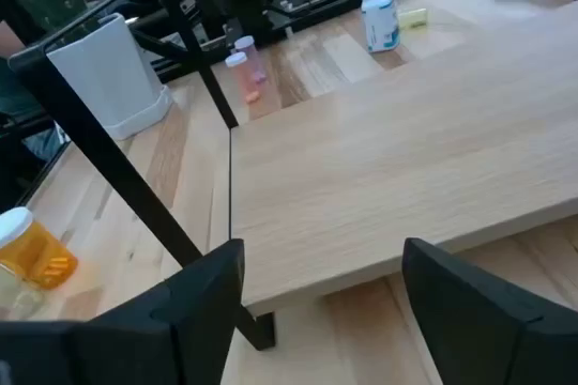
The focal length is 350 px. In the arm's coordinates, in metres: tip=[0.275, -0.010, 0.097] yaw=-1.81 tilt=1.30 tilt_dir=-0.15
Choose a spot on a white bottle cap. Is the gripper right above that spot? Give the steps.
White bottle cap: at (9, 225)
Spot straight below the gripper: (366, 348)
Error right in the image ≈ -0.267 m
Error up in the image ≈ 0.135 m
Image right, in the arm's axes = (cos(yaw), sin(yaw)) = (cos(-1.81), sin(-1.81)) = (-0.237, -0.972)
Image up, in the arm's axes = (-sin(yaw), cos(yaw)) = (0.972, -0.237)
Move = error right × image right + error up × image up = -0.267 × (-0.237, -0.972) + 0.135 × (0.972, -0.237) = (0.194, 0.228) m
Goal = tip + move = (0.275, -0.010) + (0.194, 0.228) = (0.469, 0.218) m
Length of the move = √(0.194² + 0.228²) = 0.299 m
Lined up (within 0.02 m)? 0.299 ≥ 0.02, so no
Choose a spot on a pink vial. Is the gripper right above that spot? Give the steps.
Pink vial: at (238, 62)
Spot straight below the gripper: (366, 348)
Error right in the image ≈ -0.094 m
Error up in the image ≈ 0.377 m
Image right, in the arm's axes = (cos(yaw), sin(yaw)) = (cos(-1.81), sin(-1.81)) = (-0.237, -0.972)
Image up, in the arm's axes = (-sin(yaw), cos(yaw)) = (0.972, -0.237)
Move = error right × image right + error up × image up = -0.094 × (-0.237, -0.972) + 0.377 × (0.972, -0.237) = (0.389, 0.002) m
Goal = tip + move = (0.275, -0.010) + (0.389, 0.002) = (0.664, -0.008) m
Length of the move = √(0.389² + 0.002²) = 0.389 m
Lined up (within 0.02 m)? 0.389 ≥ 0.02, so no
